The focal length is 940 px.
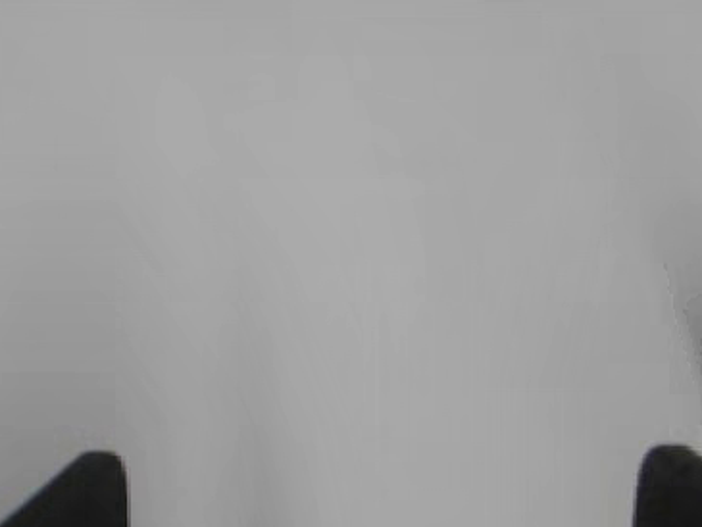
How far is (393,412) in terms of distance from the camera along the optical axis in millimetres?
416

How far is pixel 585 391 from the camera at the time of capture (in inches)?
16.96

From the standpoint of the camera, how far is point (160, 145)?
50.2 centimetres

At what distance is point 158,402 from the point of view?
0.409 meters

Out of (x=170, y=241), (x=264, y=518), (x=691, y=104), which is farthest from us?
(x=691, y=104)

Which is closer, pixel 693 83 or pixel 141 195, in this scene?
pixel 141 195

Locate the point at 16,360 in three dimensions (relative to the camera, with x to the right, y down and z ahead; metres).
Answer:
(-0.145, 0.042, 0.416)

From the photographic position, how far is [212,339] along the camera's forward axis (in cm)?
43.0

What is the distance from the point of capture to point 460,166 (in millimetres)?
511

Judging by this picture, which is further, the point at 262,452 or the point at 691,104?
the point at 691,104

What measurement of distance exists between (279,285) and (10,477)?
0.471ft

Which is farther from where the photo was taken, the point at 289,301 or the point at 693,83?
the point at 693,83

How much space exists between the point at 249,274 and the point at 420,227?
0.301 ft

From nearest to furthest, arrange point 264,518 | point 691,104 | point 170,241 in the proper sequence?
point 264,518, point 170,241, point 691,104

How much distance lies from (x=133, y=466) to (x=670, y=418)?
235 mm

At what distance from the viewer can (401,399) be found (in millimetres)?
420

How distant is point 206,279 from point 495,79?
0.222 m

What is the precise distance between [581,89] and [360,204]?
0.168m

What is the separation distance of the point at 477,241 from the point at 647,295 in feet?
0.286

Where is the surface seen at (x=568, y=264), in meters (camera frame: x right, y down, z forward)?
(0.110, 0.000, 0.476)

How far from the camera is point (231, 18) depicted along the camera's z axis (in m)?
0.572

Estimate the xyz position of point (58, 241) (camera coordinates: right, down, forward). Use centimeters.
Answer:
(-14.1, -1.1, 45.8)

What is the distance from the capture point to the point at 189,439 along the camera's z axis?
1.313ft
